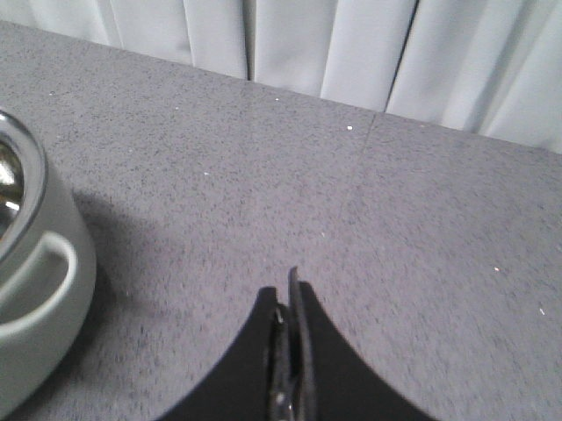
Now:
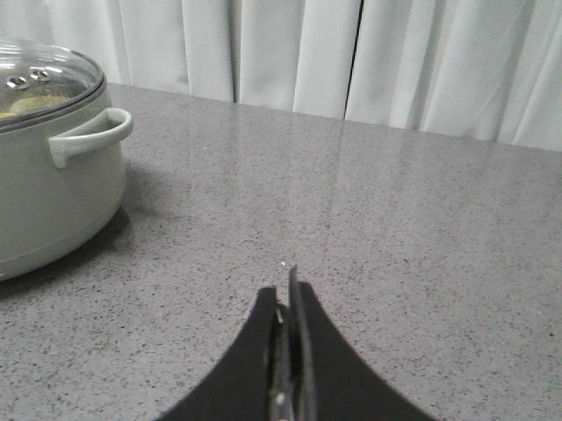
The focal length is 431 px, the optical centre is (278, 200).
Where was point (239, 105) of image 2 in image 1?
[252, 84]
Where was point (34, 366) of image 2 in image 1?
out of view
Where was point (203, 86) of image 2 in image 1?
[209, 59]
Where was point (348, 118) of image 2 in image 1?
[390, 112]
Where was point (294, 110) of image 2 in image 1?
[322, 95]
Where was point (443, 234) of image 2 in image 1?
[503, 353]
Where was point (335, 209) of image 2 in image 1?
[365, 299]
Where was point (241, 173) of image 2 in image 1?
[249, 225]
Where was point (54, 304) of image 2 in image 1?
out of view
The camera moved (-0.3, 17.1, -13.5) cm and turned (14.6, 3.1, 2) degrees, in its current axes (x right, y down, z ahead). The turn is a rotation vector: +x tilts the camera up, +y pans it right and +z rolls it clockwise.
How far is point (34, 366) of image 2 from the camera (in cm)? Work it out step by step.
In image 1: out of view, so can't triangulate
Depth by eye ≈ 29.2 cm
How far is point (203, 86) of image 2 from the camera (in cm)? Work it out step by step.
In image 1: (209, 59)
Lens distortion: small
Corrected for the turn = (209, 59) rotated by (-14.6, -3.1, -2) degrees = (186, 175)
Disparity in y = 175 − 86 = 89 px
Pixels from centre = 175 − 200 = -25 px
Depth = (focal length × move down − pixels from centre × move ahead) / disparity = (431 × 17.1 − (-25) × (-13.5)) / 89 = (7370.1 − 337.5) / 89 = 7032.6 / 89 = 79.0 cm
